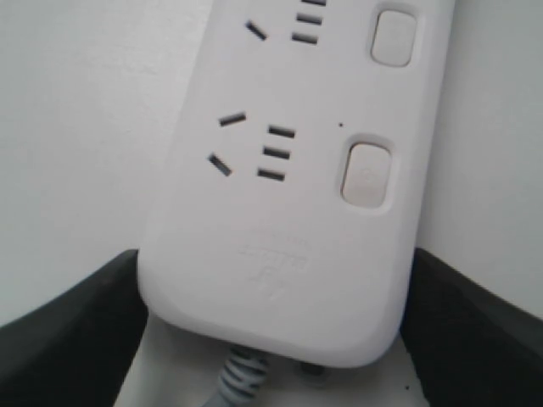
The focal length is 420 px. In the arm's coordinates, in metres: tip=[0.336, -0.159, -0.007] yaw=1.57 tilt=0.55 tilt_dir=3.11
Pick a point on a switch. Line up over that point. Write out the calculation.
Switch: pixel (368, 163)
Where the gripper would land: (275, 295)
Gap right in the image ≈ 0.025 m
Gap up in the image ≈ 0.036 m
Image right, in the arm's axes = (cos(yaw), sin(yaw)) = (cos(1.57), sin(1.57)) = (0.001, 1.000)
Image up, in the arm's axes = (-sin(yaw), cos(yaw)) = (-1.000, 0.001)
Move = gap right · image right + gap up · image up = 0.025 · (0.001, 1.000) + 0.036 · (-1.000, 0.001) = (-0.036, 0.025) m
Goal = tip + move = (0.336, -0.159) + (-0.036, 0.025) = (0.300, -0.134) m
Distance to move = √((-0.036)² + 0.025²) = 0.044 m
Lined up already (within 0.02 m)? 0.044 ≥ 0.02, so no
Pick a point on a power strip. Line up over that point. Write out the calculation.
Power strip: pixel (277, 246)
Where the gripper would land: (275, 295)
Gap right in the image ≈ 0.000 m
Gap up in the image ≈ 0.013 m
Image right, in the arm's axes = (cos(yaw), sin(yaw)) = (cos(1.57), sin(1.57)) = (0.001, 1.000)
Image up, in the arm's axes = (-sin(yaw), cos(yaw)) = (-1.000, 0.001)
Move = gap right · image right + gap up · image up = 0.000 · (0.001, 1.000) + 0.013 · (-1.000, 0.001) = (-0.013, 0.000) m
Goal = tip + move = (0.336, -0.159) + (-0.013, 0.000) = (0.323, -0.159) m
Distance to move = √((-0.013)² + 0.000²) = 0.013 m
Lined up already (within 0.02 m)? 0.013 < 0.02, so yes
